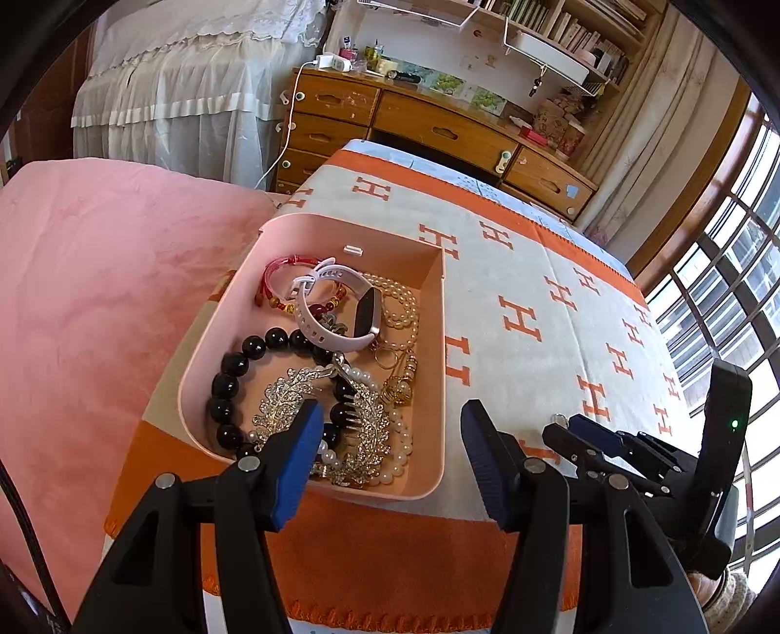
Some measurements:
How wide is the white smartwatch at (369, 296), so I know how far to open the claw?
6.1 centimeters.
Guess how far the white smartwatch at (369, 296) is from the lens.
20.7 centimeters.
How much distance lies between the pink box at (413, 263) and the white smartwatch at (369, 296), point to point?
5.1 centimeters.
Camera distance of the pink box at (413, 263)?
23.4 centimeters.
